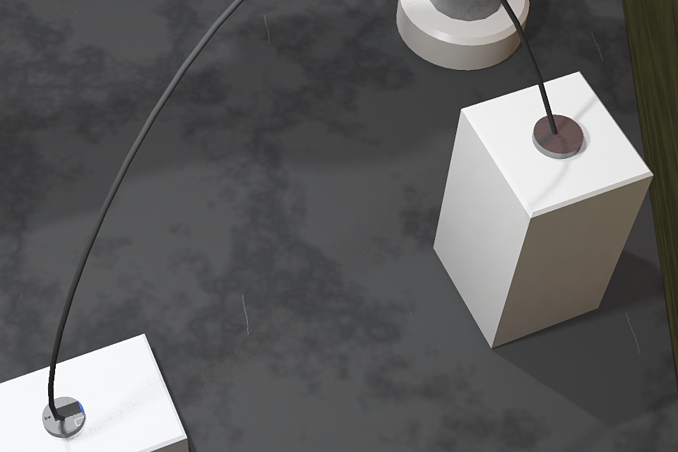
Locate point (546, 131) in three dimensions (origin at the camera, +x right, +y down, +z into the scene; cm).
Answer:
(11.9, -5.5, 73.9)

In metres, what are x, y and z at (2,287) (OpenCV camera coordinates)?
(-0.220, 0.040, 0.840)

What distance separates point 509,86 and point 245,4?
0.214 meters

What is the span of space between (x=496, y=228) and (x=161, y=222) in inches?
9.59

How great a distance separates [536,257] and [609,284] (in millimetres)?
133

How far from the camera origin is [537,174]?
72.7cm

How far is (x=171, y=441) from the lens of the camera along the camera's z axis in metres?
0.754

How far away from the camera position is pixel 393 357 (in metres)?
0.826

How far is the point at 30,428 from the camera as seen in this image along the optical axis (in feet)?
2.470

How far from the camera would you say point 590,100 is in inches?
29.94

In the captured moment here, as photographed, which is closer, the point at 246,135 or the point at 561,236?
the point at 561,236

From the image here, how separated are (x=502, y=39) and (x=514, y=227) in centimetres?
25.4

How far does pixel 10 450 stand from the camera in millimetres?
744

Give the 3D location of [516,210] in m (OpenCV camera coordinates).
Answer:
(0.100, -0.009, 0.726)

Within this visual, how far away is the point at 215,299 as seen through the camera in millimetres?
844

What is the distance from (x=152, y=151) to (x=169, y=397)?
211 millimetres

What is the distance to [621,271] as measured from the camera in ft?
2.865

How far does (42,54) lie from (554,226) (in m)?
0.431

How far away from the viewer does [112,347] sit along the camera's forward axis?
30.96 inches

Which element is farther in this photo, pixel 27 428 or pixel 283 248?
pixel 283 248

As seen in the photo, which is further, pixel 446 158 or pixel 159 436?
pixel 446 158
